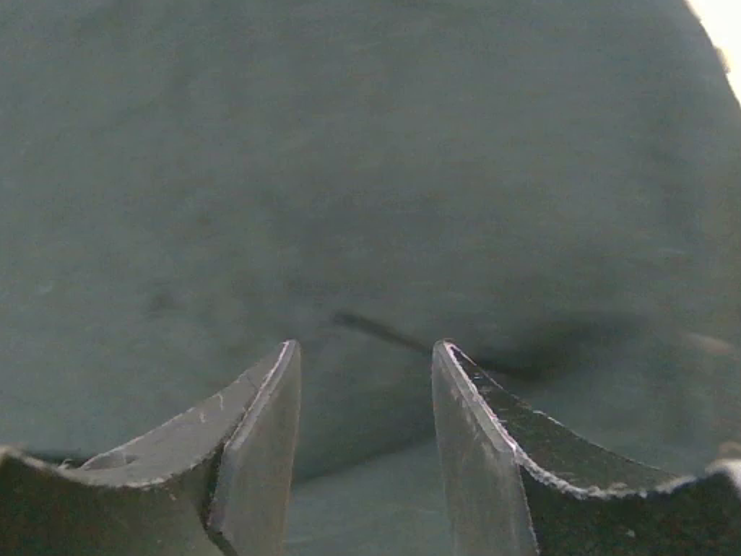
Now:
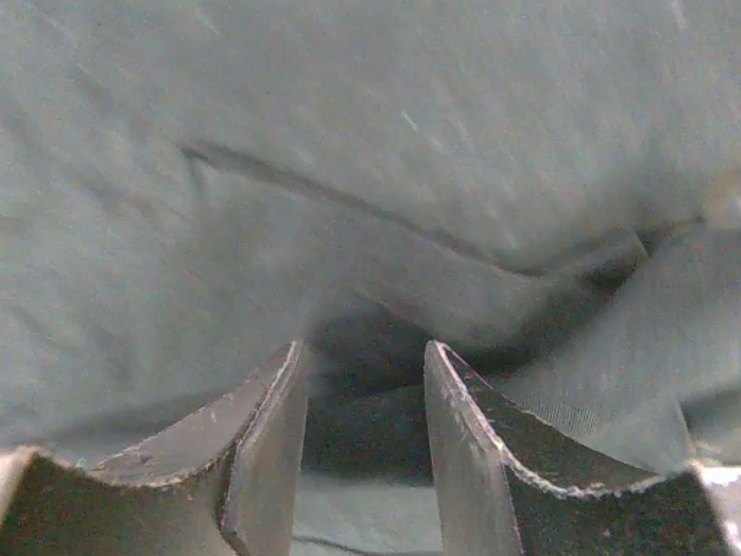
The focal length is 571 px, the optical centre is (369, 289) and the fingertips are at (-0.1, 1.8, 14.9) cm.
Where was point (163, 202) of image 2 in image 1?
[319, 346]
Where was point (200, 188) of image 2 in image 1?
[341, 339]
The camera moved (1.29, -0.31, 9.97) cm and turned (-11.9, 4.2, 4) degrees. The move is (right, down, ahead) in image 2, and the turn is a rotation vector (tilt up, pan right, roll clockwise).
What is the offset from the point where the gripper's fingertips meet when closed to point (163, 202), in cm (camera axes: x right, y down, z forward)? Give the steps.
Match in image 1: (319, 346)
Lens distortion: small
Without the rotation = (319, 346) rotated by (11.9, -4.2, -4) degrees = (276, 232)
Disparity in x = 276 − 163 = 113 px
Pixels from centre = 276 − 369 = -93 px
Depth = (focal length × move right − pixels from centre × move ahead) / disparity = (571 × 1.29 − (-93) × 9.97) / 113 = (736.59 − (-927.21)) / 113 = 1663.8 / 113 = 14.7 cm
Right of the camera = (x − centre x) × depth / focal length = (163 − 369) × 14.7 / 571 = -5.3 cm
Down from the camera = (y − centre y) × depth / focal length = (202 − 289) × 14.7 / 571 = -2.2 cm
From the fingertips = (right, down, depth) − fingertips = (-5.3, -2.2, 14.7) − (-0.1, 1.8, 14.9) = (-5.2, -4.0, -0.2) cm
Is that point where the fingertips would close? no
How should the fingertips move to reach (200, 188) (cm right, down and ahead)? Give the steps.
Match in image 1: (341, 339)
Lens distortion: small
Without the rotation = (341, 339) rotated by (11.9, -4.2, -4) degrees = (298, 223)
Disparity in x = 298 − 200 = 98 px
Pixels from centre = 298 − 369 = -71 px
Depth = (focal length × move right − pixels from centre × move ahead) / disparity = (571 × 1.29 − (-71) × 9.97) / 98 = (736.59 − (-707.87)) / 98 = 1444.46 / 98 = 14.7 cm
Right of the camera = (x − centre x) × depth / focal length = (200 − 369) × 14.7 / 571 = -4.4 cm
Down from the camera = (y − centre y) × depth / focal length = (188 − 289) × 14.7 / 571 = -2.6 cm
From the fingertips = (right, down, depth) − fingertips = (-4.4, -2.6, 14.7) − (-0.1, 1.8, 14.9) = (-4.3, -4.4, -0.2) cm
Is that point where the fingertips would close? no
